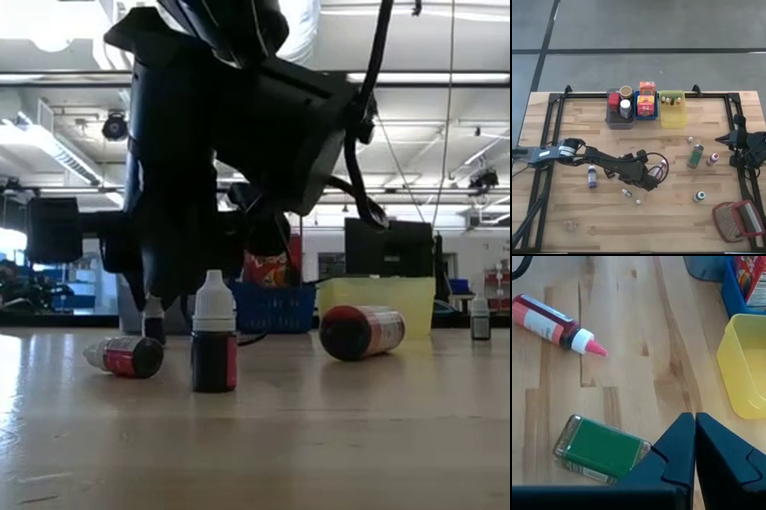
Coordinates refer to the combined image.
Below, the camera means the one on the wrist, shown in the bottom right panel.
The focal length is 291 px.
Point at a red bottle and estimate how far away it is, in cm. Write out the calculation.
Pixel: (546, 320)
Opposite edges: (551, 341), (565, 316)
Apparent span = √((565 − 551)² + (341 − 316)²) = 29 px
Actual span ≈ 3.3 cm
Depth = focal length × actual span ÷ apparent span = 291 × 3.3 ÷ 29 = 33.1 cm
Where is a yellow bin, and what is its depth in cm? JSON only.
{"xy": [746, 371], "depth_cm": 33.1}
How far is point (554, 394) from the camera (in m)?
0.318
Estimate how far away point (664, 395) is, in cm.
35.7
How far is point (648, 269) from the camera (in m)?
0.464
